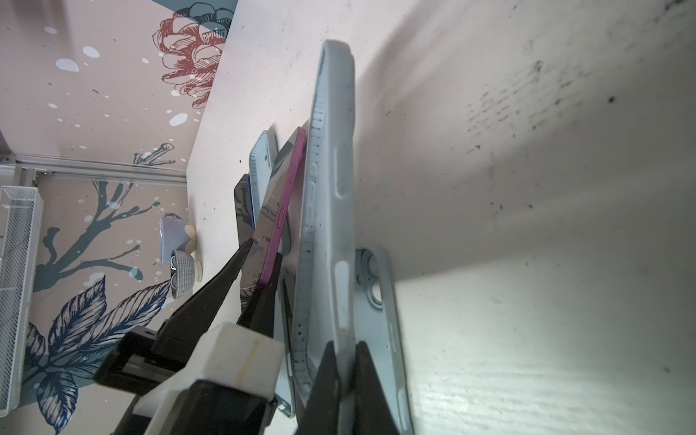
Hey, which is nearer the camera, the spot at pixel (x=92, y=137) or the spot at pixel (x=407, y=348)?
=> spot at pixel (x=407, y=348)
I'm trying to figure out if the spot at pixel (x=448, y=276) or the spot at pixel (x=365, y=44) is closer to the camera. Which?
=> spot at pixel (x=448, y=276)
Does the spot at pixel (x=341, y=309) or the spot at pixel (x=173, y=294) sit farther from the camera?
=> spot at pixel (x=173, y=294)
Not the pixel distance, the real one: how far is the spot at pixel (x=448, y=276) from the spot at pixel (x=173, y=294) (cm)?
=> 68.8
camera to the spot at pixel (x=400, y=161) distance pls
(in cm)
=> 16.4
